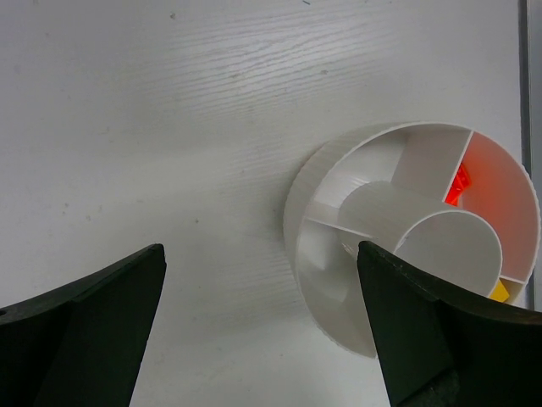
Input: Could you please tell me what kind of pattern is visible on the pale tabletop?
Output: Faint wood grain lines
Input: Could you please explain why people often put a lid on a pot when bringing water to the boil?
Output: A lid traps heat and steam, so the water boils sooner and uses less energy.
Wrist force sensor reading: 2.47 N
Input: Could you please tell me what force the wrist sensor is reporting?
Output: 2.47 N
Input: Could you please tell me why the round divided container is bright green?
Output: The round divided container is actually white, not bright green.
Input: How far is the point at pixel (529, 127) from the end of the gripper fingers?
Output: Looks like 28.2 cm.
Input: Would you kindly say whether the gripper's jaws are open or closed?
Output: Open
